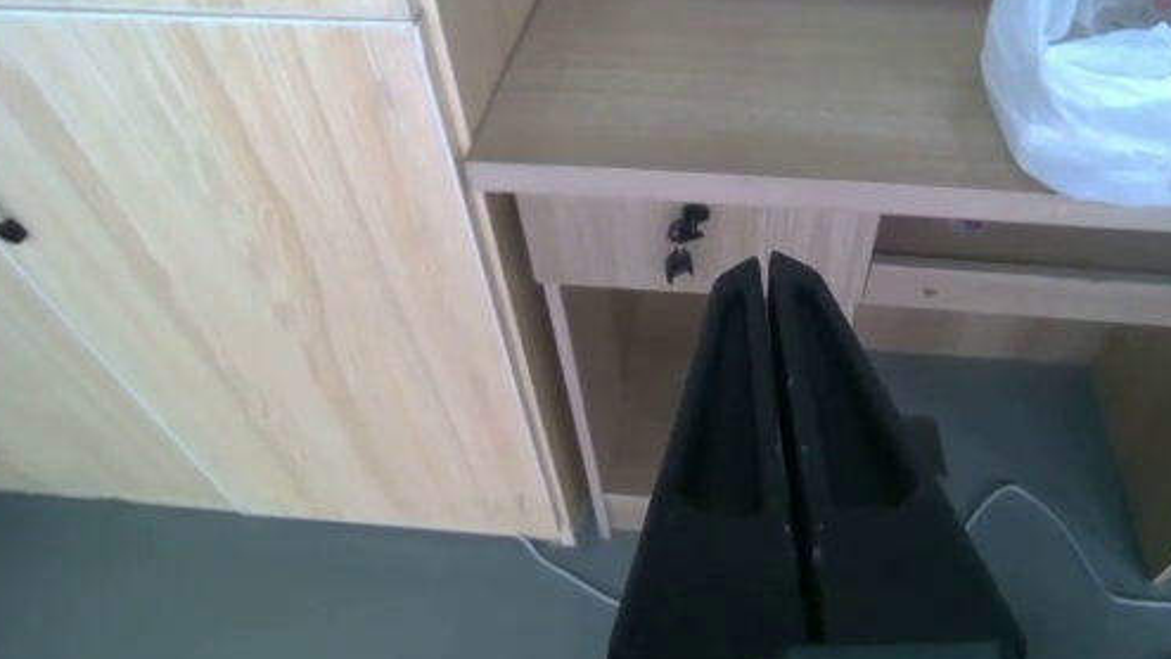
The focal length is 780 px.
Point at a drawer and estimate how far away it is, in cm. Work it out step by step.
Position in the image: (600, 245)
Edge pixels: (527, 235), (867, 259)
Apparent size = √((867 - 527)² + (259 - 235)²) = 341 px
Real size ≈ 26.7 cm
Distance = focal length × real size / apparent size = 780 × 26.7 / 341 = 61.1 cm
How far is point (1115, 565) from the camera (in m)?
1.01
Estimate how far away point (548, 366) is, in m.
0.77
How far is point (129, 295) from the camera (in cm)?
66.4
